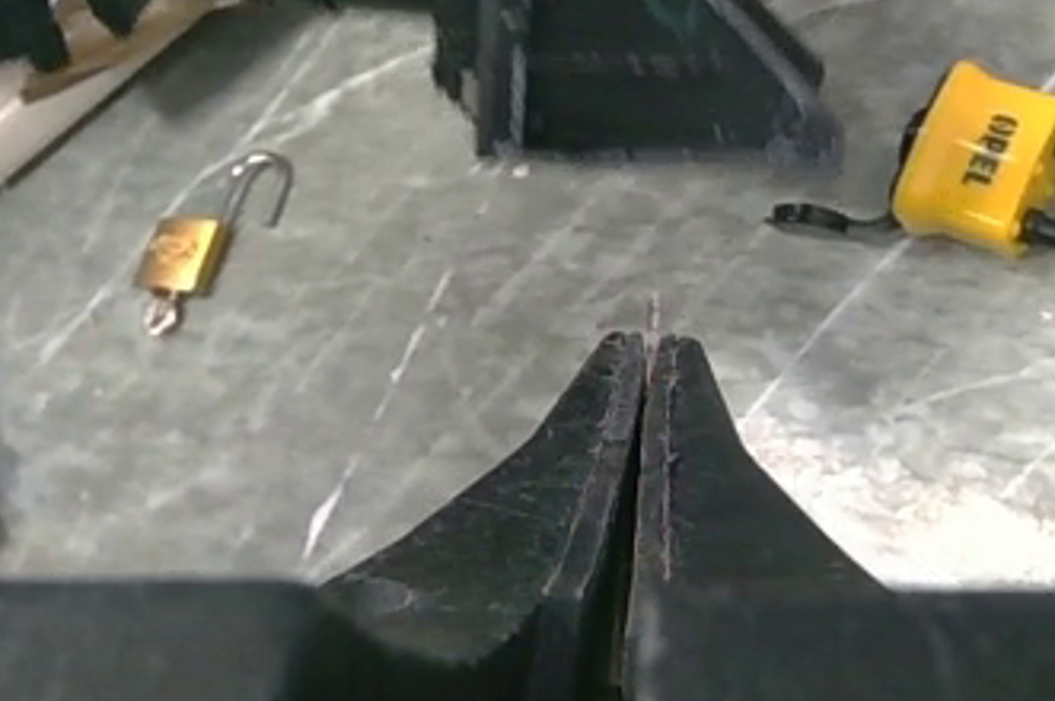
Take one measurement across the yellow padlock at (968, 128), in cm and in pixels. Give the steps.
True size ≈ 5.1 cm
Edge pixels: (957, 238), (976, 64)
Apparent size = √((976 - 957)² + (238 - 64)²) = 175 px
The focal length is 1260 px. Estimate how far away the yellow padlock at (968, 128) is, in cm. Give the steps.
Depth = focal length · true size / apparent size = 1260 · 5.1 / 175 = 36.7 cm
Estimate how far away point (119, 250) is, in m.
0.55
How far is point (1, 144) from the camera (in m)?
0.60
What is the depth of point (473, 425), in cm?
41.7
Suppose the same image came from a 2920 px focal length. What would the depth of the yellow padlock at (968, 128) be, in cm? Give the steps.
Depth = focal length · true size / apparent size = 2920 · 5.1 / 175 = 85.1 cm
